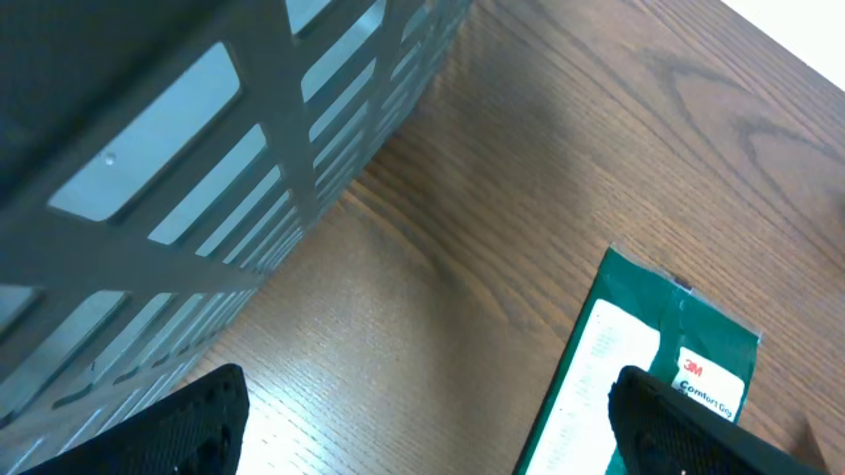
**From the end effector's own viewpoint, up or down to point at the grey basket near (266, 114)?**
up

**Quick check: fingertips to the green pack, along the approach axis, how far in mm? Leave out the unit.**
174

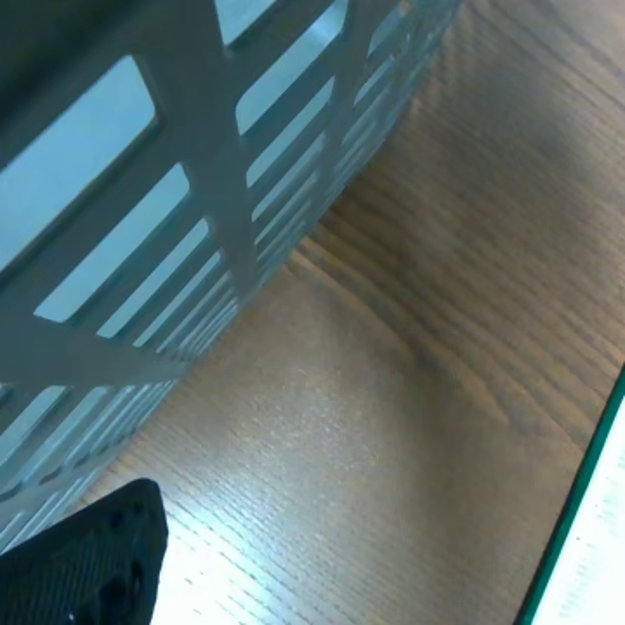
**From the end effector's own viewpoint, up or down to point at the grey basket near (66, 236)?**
up

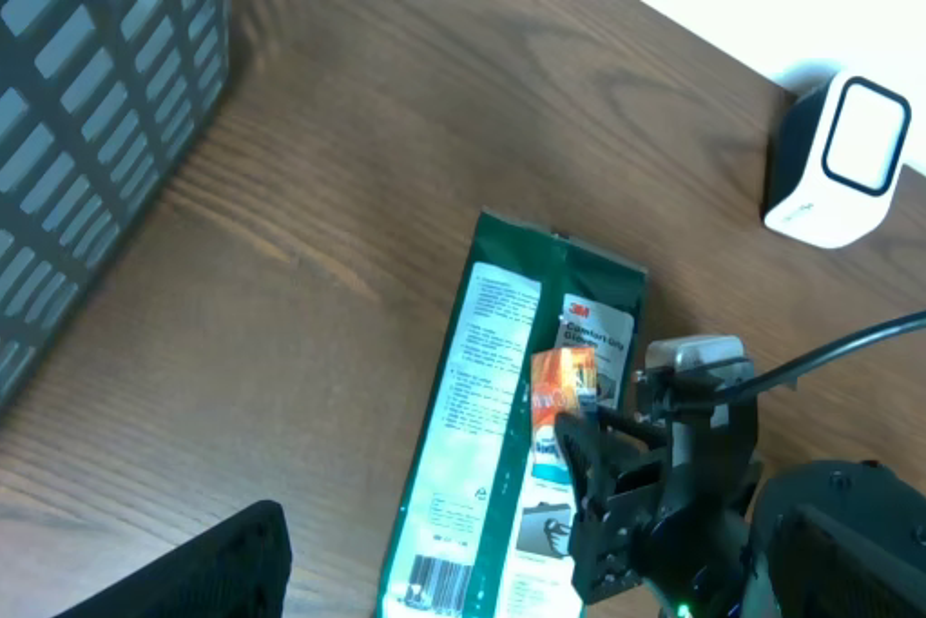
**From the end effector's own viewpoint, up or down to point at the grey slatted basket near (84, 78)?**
up

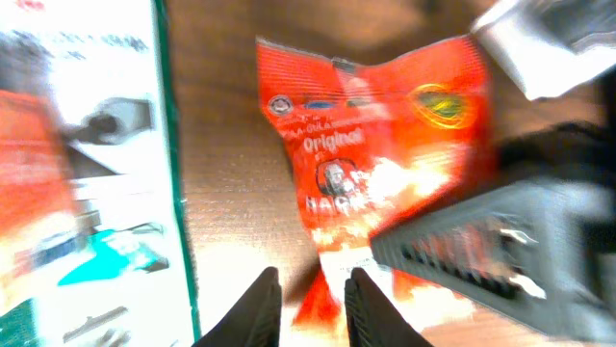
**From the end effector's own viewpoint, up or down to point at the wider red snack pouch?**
up

